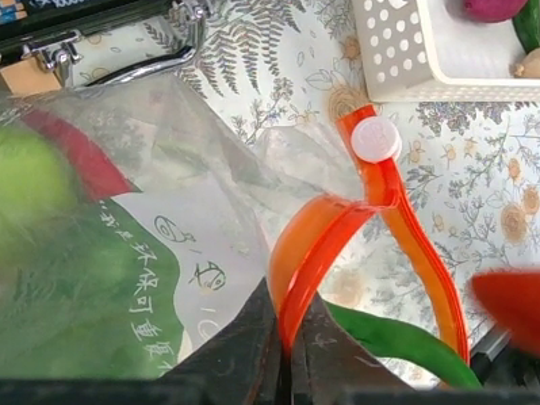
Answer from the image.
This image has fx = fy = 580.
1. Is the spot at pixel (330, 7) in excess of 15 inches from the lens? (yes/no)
Yes.
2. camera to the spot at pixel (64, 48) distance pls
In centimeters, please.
32.0
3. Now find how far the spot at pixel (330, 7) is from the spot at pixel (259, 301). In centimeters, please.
39.8
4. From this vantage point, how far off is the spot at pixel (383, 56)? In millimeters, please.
451
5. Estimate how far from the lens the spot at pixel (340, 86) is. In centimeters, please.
46.6
